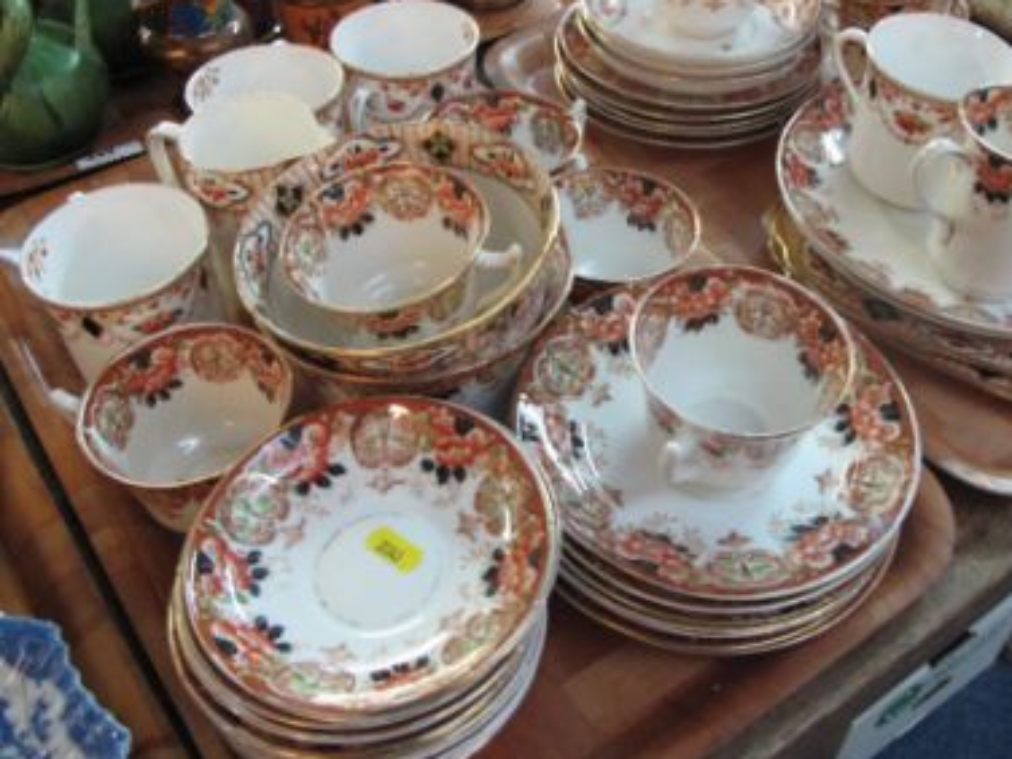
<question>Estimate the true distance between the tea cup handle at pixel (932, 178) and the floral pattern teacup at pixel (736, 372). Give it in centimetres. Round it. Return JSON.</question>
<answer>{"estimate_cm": 13}</answer>
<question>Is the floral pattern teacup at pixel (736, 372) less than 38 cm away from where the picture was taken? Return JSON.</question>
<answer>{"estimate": false}</answer>
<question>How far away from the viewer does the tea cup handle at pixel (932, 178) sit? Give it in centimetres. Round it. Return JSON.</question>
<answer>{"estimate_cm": 75}</answer>
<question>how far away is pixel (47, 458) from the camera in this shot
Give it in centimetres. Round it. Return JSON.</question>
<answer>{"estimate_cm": 73}</answer>
